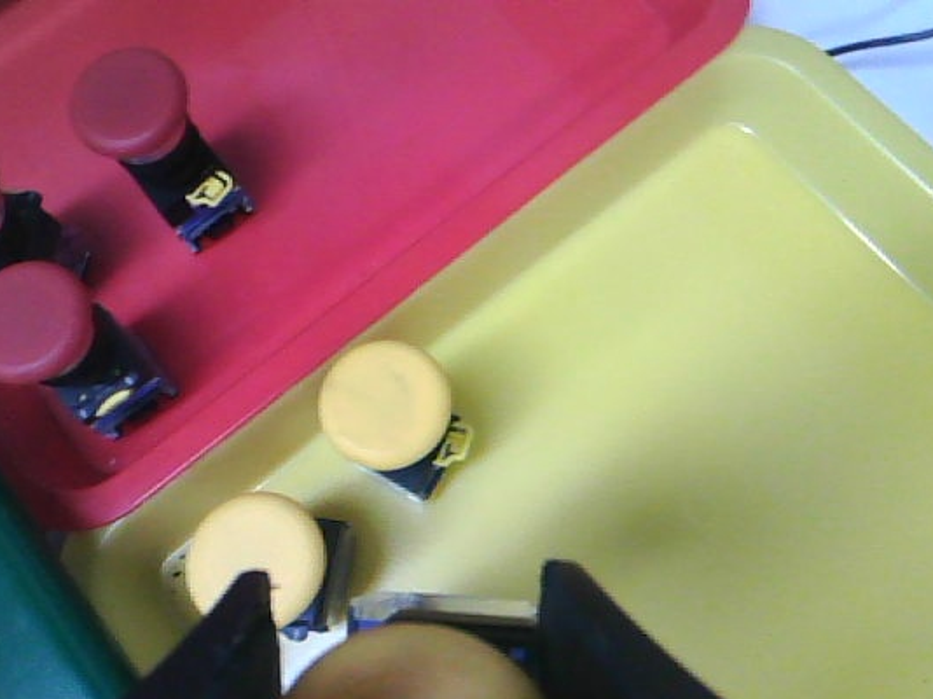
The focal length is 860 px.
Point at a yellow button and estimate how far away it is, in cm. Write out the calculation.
Pixel: (383, 394)
Edges: (318, 405), (449, 405)
Size in the image = 449 − 318 = 131 px
Real size ≈ 3.8 cm
Depth = focal length × real size ÷ size in the image = 860 × 3.8 ÷ 131 = 24.9 cm
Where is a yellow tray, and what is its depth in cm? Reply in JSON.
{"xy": [701, 350], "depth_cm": 32.1}
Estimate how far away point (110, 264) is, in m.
0.35
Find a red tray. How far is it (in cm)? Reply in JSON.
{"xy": [387, 130], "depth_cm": 35.2}
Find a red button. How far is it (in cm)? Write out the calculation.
Pixel: (30, 322)
Edges: (28, 262), (28, 383)
Size in the image = 383 − 262 = 121 px
Real size ≈ 3.7 cm
Depth = focal length × real size ÷ size in the image = 860 × 3.7 ÷ 121 = 26.3 cm
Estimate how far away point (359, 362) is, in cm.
25.2
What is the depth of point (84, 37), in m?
0.38
